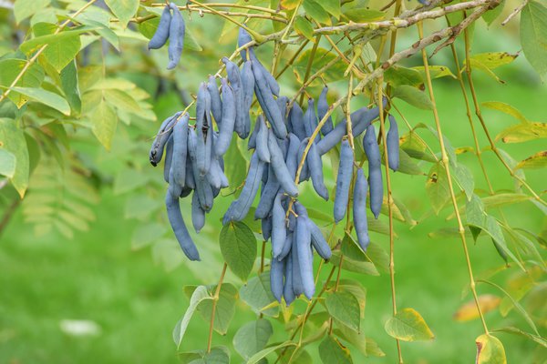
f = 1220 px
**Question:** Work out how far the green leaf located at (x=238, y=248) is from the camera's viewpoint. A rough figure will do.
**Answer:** 1.18 m.

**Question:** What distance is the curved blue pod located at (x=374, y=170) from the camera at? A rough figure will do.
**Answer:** 1.14 m.

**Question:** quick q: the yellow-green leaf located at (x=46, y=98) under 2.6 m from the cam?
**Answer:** Yep.

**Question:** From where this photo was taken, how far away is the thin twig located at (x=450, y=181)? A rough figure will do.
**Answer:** 1.15 m.

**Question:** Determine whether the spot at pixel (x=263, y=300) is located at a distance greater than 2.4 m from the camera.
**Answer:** Nope.

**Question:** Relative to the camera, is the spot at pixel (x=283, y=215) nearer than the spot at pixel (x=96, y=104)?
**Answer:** Yep.

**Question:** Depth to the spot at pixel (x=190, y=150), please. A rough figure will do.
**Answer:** 1.06 m.

